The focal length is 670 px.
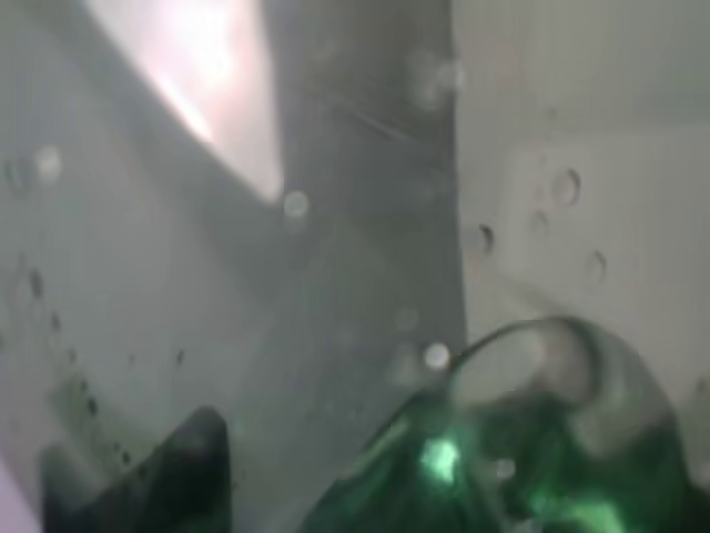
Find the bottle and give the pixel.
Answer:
[533,468]

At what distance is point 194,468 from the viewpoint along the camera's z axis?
0.328 ft

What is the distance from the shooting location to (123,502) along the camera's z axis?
0.09 meters
